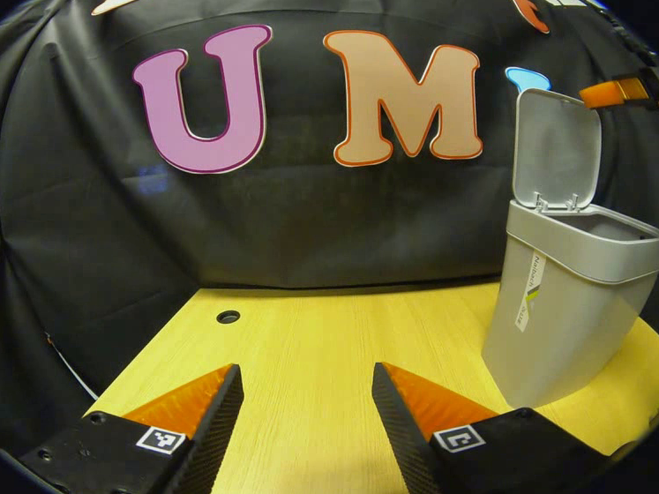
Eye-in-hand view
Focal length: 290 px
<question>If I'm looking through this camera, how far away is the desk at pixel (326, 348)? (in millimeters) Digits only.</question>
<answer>437</answer>
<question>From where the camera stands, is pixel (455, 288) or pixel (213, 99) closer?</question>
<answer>pixel (213, 99)</answer>
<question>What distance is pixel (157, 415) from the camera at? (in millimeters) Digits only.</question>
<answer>77</answer>
